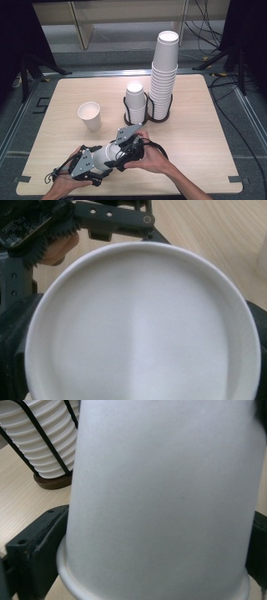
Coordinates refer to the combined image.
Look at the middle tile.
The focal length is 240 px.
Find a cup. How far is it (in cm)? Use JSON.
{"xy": [141, 336], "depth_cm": 7.1}
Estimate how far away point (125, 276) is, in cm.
7.0
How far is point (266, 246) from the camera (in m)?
0.237
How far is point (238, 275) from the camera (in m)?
0.260
